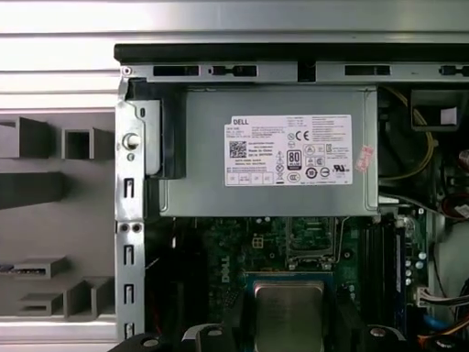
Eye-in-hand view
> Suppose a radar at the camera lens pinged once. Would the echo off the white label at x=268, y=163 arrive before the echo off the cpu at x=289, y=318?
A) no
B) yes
A) no
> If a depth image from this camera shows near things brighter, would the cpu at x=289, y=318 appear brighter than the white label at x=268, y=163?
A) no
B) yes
B) yes
